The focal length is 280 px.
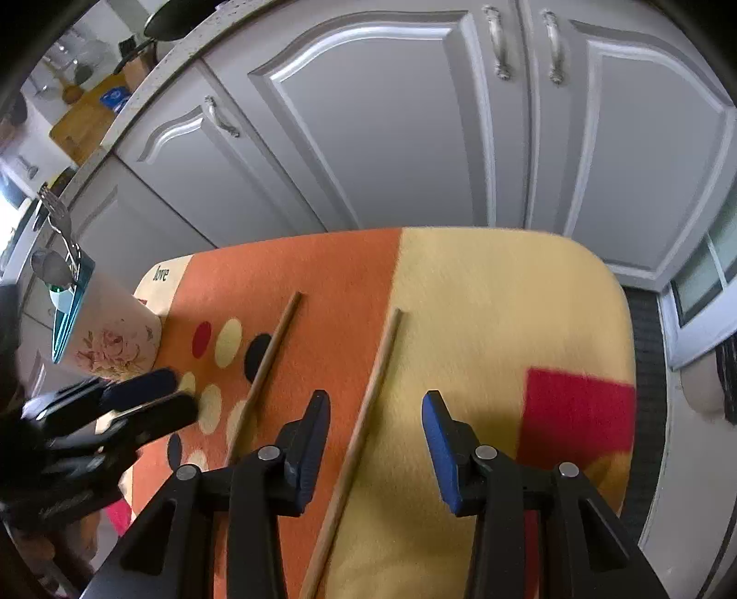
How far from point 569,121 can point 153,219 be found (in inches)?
37.53

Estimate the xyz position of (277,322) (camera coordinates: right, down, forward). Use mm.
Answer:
(-67, -3, 196)

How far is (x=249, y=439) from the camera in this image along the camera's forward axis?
6.46 inches

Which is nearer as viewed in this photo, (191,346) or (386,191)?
(191,346)

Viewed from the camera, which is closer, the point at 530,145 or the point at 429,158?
the point at 530,145

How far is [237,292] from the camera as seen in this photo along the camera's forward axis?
0.740 feet

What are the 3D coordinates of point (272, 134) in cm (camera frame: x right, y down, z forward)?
(-17.0, -33.1, 38.6)

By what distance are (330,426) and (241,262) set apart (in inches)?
6.95

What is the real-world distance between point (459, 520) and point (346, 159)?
501 mm

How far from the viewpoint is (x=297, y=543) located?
127mm

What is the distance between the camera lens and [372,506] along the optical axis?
4.98 inches

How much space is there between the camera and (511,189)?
392 millimetres

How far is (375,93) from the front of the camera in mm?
291

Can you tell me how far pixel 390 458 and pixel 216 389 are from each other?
0.143 metres

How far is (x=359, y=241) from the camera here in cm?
19.9

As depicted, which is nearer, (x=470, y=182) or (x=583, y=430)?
(x=583, y=430)

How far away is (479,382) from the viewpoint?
13.6cm
